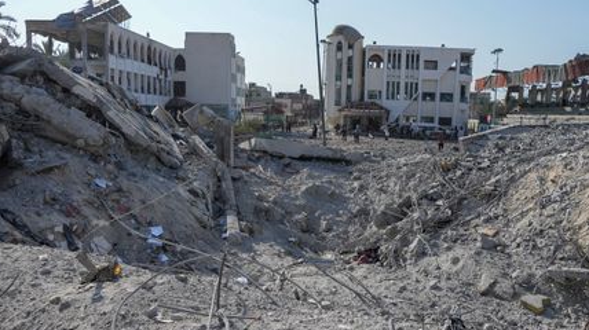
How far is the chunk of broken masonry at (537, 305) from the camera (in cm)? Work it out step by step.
Endpoints: (519, 300), (551, 305)
True size ≈ 37.4 cm
Size in pixels = √((551 - 519)² + (305 - 300)²) = 32 px
Focal length ≈ 530 px
Distance = focal length × true size / size in pixels = 530 × 37.4 / 32 = 619.4 cm
